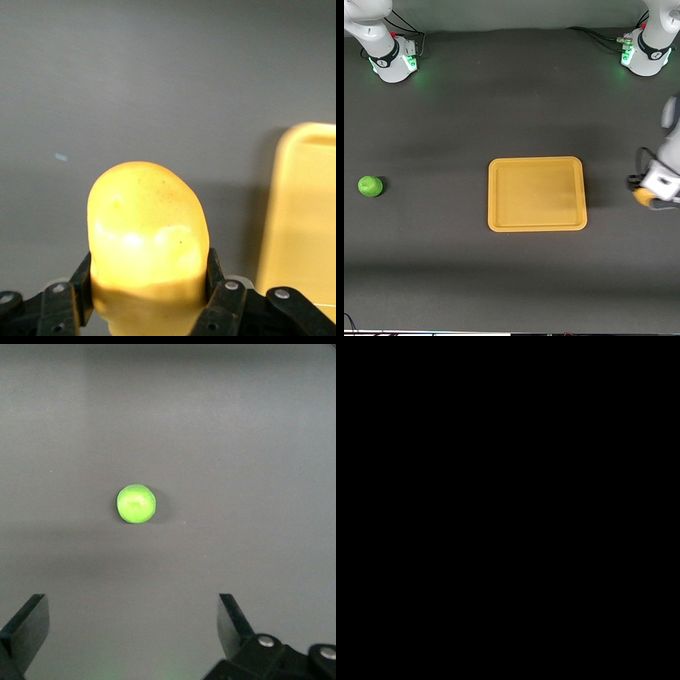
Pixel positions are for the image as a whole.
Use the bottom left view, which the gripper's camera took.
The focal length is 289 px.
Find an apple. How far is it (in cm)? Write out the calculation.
Position in the image: (136, 504)
Edges: (116, 503), (156, 503)
Size in pixels = 156 - 116 = 40 px
True size ~ 7.4 cm
Distance from the camera = focal length * true size / size in pixels = 289 * 7.4 / 40 = 53.5 cm
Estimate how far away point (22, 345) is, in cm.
54.0
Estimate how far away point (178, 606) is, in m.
0.63
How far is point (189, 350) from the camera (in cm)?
53.6
